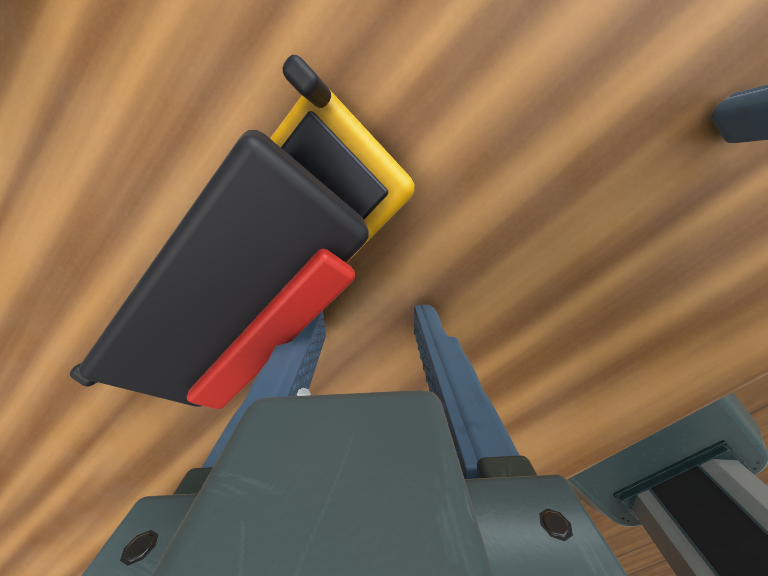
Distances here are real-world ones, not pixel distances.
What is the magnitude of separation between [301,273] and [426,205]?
7.3 cm

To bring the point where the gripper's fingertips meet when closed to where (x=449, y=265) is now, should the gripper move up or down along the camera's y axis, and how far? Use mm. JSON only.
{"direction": "up", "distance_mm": 30}

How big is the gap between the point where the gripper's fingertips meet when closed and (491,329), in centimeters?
6.9

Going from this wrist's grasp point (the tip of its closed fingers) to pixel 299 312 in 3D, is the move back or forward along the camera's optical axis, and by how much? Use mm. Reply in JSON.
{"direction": "back", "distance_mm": 47}

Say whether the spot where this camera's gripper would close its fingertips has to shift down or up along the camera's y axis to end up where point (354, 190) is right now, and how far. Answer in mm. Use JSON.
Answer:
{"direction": "up", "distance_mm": 59}

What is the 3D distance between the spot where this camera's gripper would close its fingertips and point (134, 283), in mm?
140

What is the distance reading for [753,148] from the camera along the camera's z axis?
131mm

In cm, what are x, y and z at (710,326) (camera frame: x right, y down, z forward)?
(17.5, 2.1, 16.0)

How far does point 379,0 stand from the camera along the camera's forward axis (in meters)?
0.122

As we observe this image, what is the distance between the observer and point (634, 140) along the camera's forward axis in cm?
13.3

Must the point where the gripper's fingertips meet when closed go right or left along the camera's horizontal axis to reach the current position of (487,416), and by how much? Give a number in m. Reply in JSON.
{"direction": "right", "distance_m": 0.037}

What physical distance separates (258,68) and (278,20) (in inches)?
0.80

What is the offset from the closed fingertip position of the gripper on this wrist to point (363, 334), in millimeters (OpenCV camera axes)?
(-4, 9, 9)

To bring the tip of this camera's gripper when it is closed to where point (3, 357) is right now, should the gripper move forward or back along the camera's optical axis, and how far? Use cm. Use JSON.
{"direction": "forward", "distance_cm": 3.4}

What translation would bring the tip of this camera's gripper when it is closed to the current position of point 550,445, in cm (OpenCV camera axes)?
(11.7, 8.4, 2.8)

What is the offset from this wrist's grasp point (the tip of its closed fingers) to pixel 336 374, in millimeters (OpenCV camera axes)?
(-22, 36, 20)

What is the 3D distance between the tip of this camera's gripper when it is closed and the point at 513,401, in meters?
0.104

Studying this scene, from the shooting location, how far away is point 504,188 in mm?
143

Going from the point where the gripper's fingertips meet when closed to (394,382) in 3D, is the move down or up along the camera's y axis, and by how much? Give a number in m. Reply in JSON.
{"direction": "down", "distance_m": 0.040}

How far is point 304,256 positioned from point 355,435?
0.086 metres
